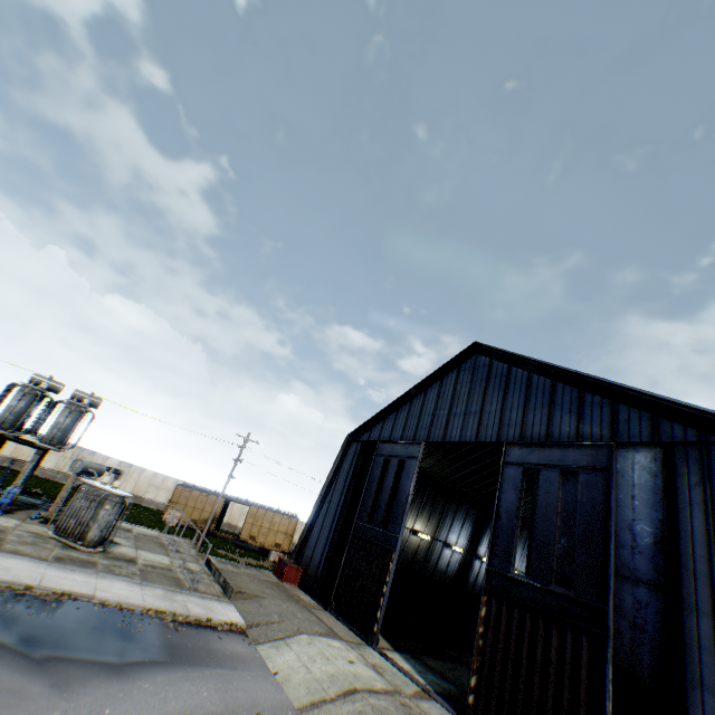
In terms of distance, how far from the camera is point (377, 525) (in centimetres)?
2153

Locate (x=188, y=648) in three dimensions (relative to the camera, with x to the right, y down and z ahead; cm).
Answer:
(-599, 1030, 1266)

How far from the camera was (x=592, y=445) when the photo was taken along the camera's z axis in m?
14.0

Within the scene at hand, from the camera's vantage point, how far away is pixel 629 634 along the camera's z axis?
10.7m

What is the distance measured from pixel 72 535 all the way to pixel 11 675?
11261 mm

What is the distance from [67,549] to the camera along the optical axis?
17.6 metres

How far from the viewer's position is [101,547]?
18516 millimetres

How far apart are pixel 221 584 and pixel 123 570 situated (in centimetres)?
532

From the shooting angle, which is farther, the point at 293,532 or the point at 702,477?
the point at 293,532

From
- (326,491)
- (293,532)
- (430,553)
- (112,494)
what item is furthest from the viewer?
(293,532)

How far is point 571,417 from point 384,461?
1293 cm

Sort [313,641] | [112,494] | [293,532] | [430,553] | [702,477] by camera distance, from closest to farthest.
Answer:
[702,477] < [313,641] < [112,494] < [430,553] < [293,532]

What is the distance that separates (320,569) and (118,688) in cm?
1627

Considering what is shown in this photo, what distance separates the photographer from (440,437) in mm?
21062

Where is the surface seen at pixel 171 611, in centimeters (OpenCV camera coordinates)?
(-768, 1049, 1476)

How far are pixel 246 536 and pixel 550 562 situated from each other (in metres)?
30.3

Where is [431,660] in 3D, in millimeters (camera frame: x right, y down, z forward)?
(3877, 15829, 18656)

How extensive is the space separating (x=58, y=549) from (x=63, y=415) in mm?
8031

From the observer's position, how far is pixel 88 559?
56.6 feet

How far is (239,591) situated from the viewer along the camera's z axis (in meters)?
19.0

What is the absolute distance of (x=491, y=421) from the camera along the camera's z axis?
736 inches

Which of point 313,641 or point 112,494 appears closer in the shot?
point 313,641
